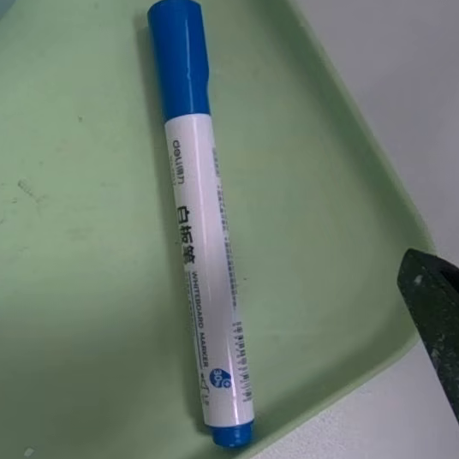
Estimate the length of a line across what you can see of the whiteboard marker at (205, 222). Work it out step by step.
Physical span ≈ 1.5 cm
Endpoints: (178, 226), (226, 220)
Span in pixels = √((226 − 178)² + (226 − 220)²) = 48 px
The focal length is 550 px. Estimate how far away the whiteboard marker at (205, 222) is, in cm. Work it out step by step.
Depth = focal length × physical span ÷ span in pixels = 550 × 1.5 ÷ 48 = 17.2 cm
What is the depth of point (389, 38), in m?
0.198
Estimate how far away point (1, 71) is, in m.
0.183
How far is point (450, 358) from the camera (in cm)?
10.2
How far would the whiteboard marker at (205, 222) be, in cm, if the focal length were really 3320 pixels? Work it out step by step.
Depth = focal length × physical span ÷ span in pixels = 3320 × 1.5 ÷ 48 = 103.8 cm
